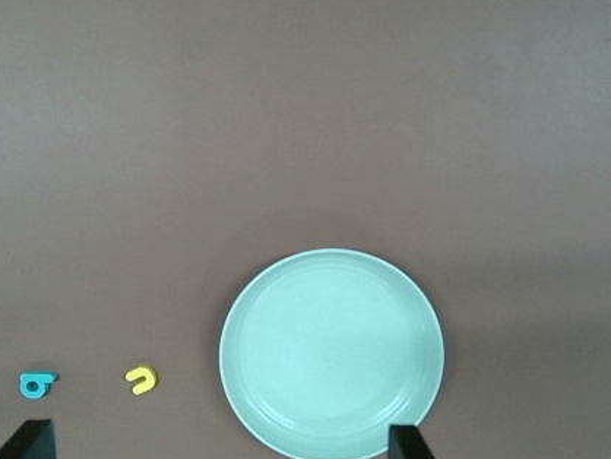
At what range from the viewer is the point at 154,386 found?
523mm

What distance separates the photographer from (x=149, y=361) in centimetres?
52.0

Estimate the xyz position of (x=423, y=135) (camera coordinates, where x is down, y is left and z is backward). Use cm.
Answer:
(-8.3, -10.3, -50.8)

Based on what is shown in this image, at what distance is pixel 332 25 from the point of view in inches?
19.43

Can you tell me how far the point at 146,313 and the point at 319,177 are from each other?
0.661ft

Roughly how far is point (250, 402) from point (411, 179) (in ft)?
0.819

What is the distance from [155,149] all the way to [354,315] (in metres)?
0.233

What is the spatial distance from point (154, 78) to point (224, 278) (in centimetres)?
18.9

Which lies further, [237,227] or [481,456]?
[481,456]

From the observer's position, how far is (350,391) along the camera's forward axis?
1.727 ft

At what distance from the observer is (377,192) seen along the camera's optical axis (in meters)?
0.512

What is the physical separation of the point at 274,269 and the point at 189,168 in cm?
11.8

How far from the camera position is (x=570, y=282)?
529 mm

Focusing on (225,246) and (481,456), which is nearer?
(225,246)

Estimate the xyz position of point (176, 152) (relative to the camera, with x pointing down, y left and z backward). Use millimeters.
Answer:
(-69, 116, -499)

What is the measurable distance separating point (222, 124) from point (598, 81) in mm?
330

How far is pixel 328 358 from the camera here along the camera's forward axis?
1.714 ft

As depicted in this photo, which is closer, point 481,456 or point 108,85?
point 108,85

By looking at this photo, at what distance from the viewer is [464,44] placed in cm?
50.0

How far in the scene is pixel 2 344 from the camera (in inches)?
20.19

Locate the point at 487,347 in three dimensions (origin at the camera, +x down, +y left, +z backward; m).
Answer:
(0.108, -0.166, -0.532)
